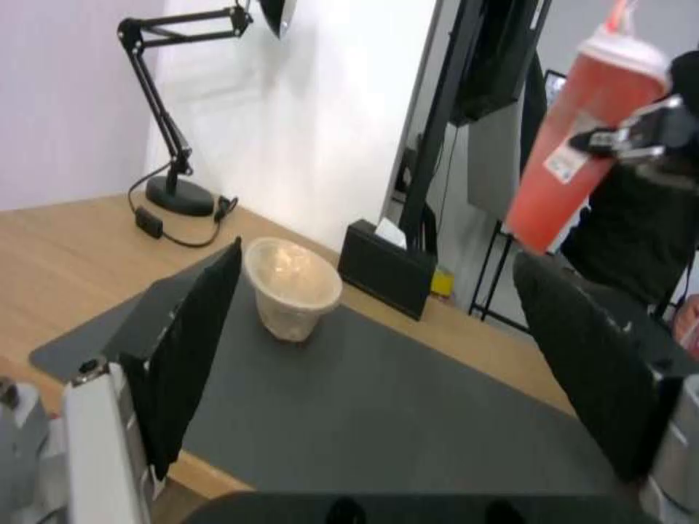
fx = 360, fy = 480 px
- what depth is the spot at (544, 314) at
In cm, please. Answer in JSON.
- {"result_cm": 11.4}
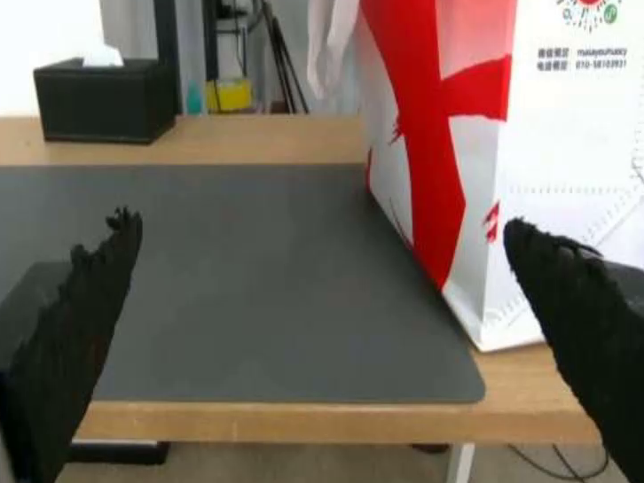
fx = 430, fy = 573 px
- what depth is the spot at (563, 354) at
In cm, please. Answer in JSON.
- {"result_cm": 10.5}
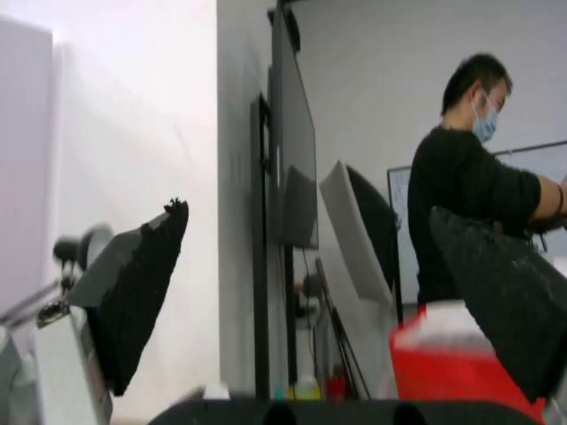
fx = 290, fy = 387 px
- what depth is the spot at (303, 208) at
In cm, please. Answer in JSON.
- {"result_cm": 109.3}
